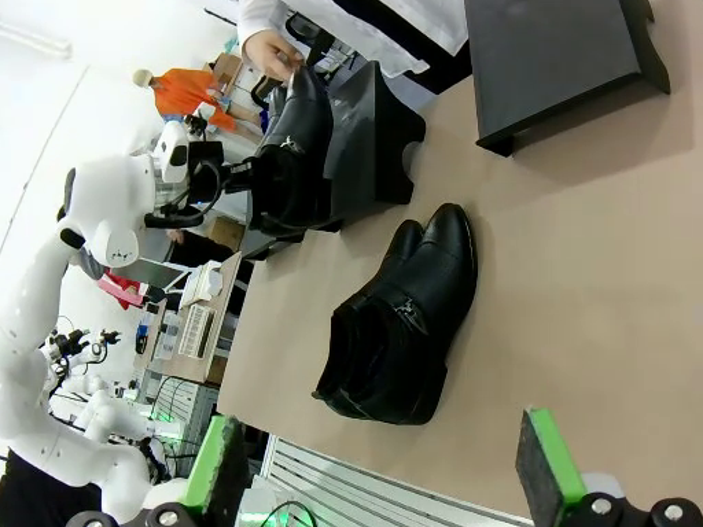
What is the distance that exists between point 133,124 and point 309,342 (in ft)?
17.471

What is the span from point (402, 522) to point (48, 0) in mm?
5599

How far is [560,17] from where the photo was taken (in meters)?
0.448

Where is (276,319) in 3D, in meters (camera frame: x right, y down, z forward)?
(-0.162, 0.119, 1.062)

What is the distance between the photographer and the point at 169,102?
472.4 centimetres

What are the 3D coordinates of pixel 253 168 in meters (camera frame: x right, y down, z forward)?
(-0.151, -0.147, 0.745)

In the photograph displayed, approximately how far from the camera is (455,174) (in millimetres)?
677

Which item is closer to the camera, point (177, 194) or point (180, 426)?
point (177, 194)

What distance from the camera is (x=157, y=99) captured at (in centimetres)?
467.9

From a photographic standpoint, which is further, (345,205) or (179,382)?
(179,382)

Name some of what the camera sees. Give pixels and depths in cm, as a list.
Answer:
- table (637, 268): 38.3 cm

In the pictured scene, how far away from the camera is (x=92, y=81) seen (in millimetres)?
5023

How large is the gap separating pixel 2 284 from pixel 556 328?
517.3 centimetres

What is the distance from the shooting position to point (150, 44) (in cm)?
474.8

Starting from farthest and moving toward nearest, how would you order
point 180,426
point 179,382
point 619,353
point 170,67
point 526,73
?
point 170,67 → point 179,382 → point 180,426 → point 526,73 → point 619,353

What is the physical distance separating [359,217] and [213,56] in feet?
15.932

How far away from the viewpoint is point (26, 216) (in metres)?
4.372

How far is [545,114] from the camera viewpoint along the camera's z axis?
45.9 cm
